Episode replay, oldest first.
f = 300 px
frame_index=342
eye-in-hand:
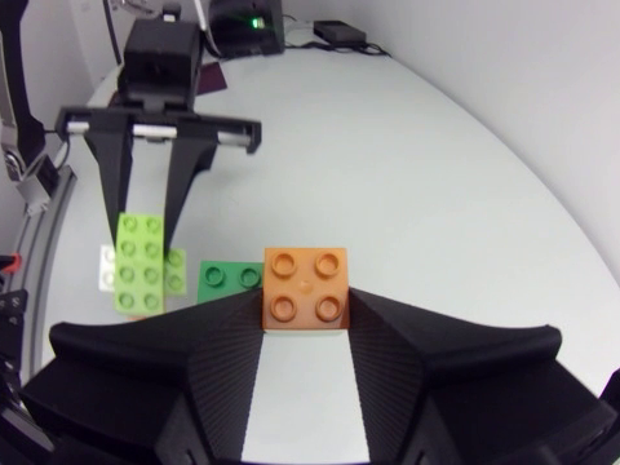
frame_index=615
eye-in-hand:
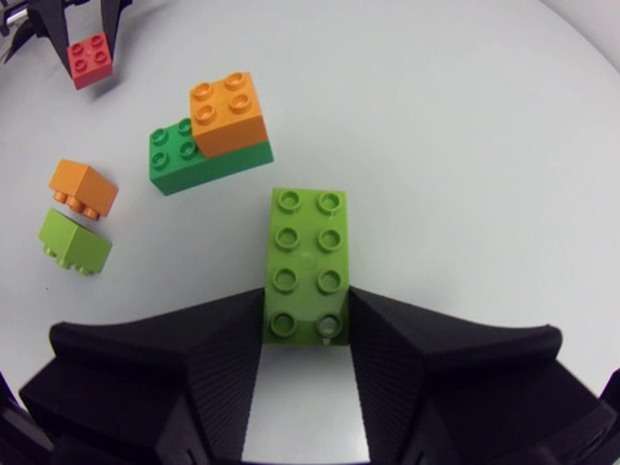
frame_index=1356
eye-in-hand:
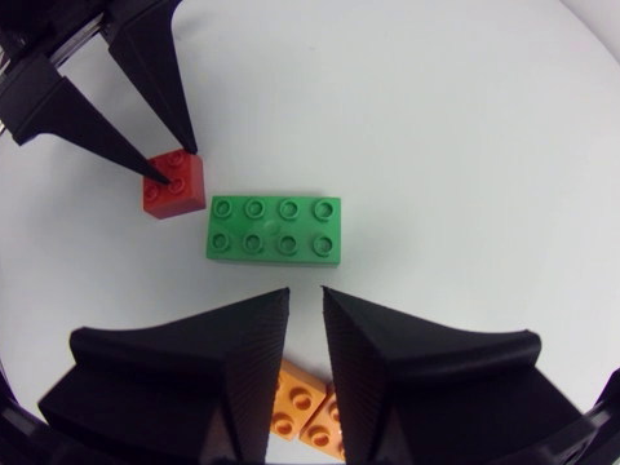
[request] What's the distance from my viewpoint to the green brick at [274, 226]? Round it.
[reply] ~14 cm
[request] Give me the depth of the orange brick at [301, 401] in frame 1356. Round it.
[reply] ~12 cm
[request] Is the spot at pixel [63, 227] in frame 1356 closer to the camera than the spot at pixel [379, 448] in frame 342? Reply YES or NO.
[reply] NO
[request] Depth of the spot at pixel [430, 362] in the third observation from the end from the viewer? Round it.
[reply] ~4 cm
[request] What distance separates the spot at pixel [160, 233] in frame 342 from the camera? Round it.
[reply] ~17 cm
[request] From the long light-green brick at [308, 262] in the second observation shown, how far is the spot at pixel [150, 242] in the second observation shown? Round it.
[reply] ~9 cm
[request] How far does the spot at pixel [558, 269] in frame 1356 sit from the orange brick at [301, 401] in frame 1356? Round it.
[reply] ~18 cm
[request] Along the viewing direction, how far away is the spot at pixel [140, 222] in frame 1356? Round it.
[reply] ~16 cm
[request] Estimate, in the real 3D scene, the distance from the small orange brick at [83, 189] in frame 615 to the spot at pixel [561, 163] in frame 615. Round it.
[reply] ~30 cm
